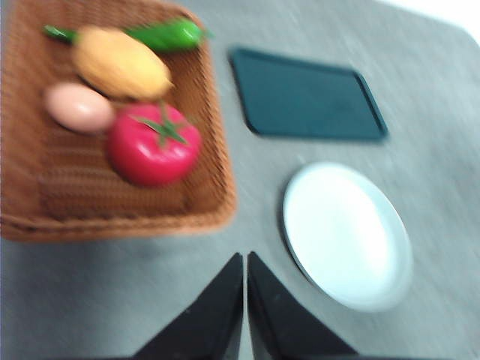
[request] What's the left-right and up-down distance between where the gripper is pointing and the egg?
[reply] Left: 15.6 centimetres and up: 2.4 centimetres.
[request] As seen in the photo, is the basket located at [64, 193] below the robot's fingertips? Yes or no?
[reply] No.
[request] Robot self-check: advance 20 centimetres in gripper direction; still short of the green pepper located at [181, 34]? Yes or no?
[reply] Yes.
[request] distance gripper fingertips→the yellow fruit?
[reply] About 28.7 centimetres.
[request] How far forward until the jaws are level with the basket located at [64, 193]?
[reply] About 18.3 centimetres.
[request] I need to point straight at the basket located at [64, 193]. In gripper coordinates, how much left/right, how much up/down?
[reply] Left: 16.6 centimetres and down: 4.9 centimetres.
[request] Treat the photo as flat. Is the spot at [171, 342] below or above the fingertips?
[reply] Below.
